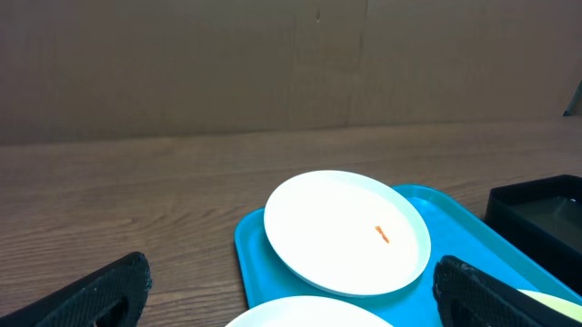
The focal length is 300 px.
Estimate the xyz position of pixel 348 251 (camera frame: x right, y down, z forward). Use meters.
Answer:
(0.062, 0.095, 0.325)

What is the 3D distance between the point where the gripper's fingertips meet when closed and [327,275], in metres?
0.213

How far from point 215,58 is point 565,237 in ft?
1.918

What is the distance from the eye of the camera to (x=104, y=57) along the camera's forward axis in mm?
496

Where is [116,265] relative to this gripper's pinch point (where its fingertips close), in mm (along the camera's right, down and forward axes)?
(-47, -6, -14)

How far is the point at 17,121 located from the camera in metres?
0.517

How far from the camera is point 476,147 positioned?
61.2 centimetres

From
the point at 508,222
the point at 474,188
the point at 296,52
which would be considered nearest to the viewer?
the point at 508,222

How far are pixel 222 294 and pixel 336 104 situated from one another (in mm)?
471

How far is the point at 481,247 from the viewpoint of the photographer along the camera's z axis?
349 mm

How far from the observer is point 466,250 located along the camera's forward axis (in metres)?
0.345

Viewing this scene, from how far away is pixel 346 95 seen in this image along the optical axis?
638 mm

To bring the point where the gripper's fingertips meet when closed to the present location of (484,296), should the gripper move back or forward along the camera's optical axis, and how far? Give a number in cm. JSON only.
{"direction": "back", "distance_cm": 2.3}

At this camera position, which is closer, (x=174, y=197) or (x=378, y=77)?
(x=174, y=197)

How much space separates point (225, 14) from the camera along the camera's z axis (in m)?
0.502

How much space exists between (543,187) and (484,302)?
18.61 inches

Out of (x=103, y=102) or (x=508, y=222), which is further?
(x=103, y=102)

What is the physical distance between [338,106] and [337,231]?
36.4cm

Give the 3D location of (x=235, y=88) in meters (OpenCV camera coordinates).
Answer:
(-0.110, -0.147, 0.571)

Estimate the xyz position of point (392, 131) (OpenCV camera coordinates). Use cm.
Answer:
(22.6, -7.5, 66.4)

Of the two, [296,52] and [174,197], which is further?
[296,52]

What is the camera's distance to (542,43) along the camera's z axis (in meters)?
0.694

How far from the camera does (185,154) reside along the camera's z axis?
1.708 feet

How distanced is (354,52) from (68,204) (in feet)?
1.784

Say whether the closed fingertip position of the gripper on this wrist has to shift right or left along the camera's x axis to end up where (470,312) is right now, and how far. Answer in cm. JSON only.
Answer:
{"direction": "right", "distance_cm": 4.8}

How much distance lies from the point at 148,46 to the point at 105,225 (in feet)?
1.031

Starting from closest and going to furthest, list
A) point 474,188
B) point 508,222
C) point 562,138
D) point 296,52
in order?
point 508,222, point 474,188, point 296,52, point 562,138
